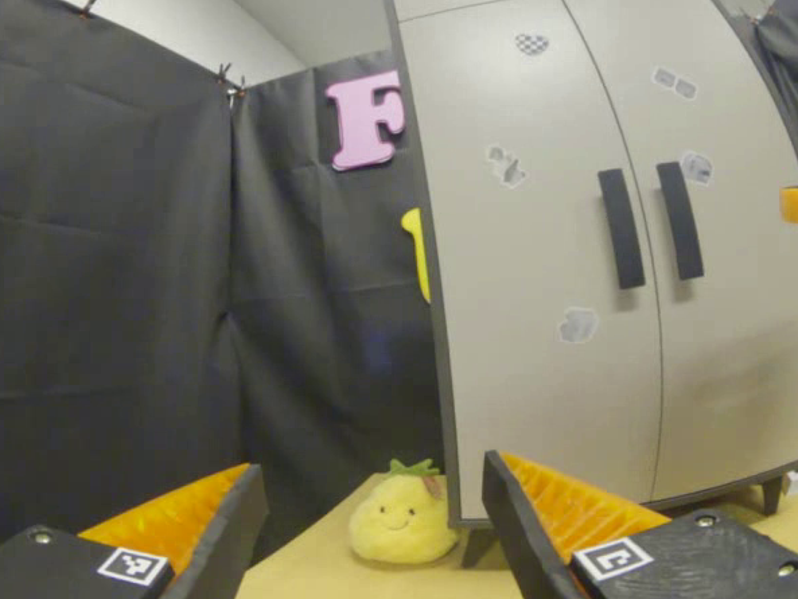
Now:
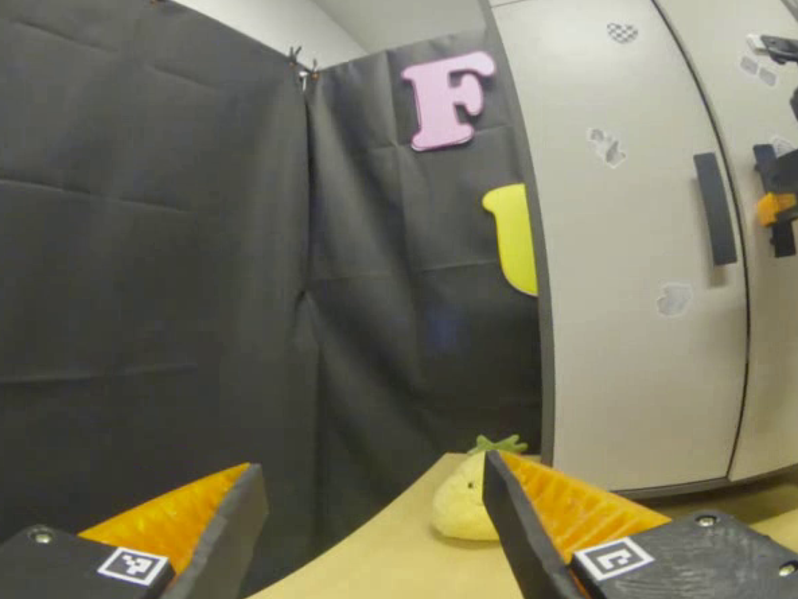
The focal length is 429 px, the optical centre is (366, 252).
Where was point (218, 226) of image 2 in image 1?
[137, 248]
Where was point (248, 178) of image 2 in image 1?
[168, 198]
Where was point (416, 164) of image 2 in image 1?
[336, 184]
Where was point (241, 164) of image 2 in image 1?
[161, 185]
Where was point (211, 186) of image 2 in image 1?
[130, 207]
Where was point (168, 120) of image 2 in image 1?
[89, 140]
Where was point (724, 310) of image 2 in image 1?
[633, 335]
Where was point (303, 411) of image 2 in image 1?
[228, 432]
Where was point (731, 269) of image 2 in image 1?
[639, 293]
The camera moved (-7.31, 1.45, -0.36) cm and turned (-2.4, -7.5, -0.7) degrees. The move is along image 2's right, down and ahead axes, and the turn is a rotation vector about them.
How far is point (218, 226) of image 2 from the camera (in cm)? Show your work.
In image 1: (137, 248)
Lens distortion: too large to triangulate
Depth by eye: about 109.3 cm
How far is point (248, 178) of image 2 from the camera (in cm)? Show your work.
In image 1: (168, 198)
Lens distortion: too large to triangulate
Depth by eye: about 122.4 cm
